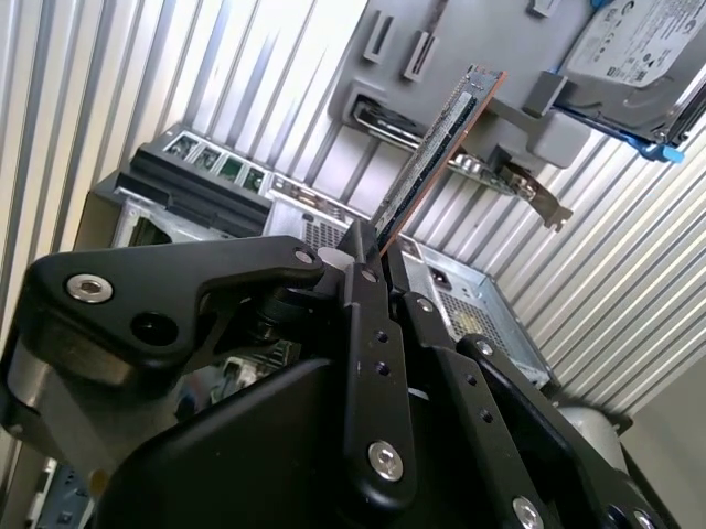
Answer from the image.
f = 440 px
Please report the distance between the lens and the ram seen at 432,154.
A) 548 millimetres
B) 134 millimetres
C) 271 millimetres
B
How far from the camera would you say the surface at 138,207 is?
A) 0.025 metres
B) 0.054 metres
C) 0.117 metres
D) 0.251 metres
D
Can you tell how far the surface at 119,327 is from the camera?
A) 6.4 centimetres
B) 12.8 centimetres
A
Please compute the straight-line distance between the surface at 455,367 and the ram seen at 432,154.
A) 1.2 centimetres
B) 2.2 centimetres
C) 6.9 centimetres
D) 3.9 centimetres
C
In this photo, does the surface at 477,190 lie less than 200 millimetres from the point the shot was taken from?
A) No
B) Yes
A
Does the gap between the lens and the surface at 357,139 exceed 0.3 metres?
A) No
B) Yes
B
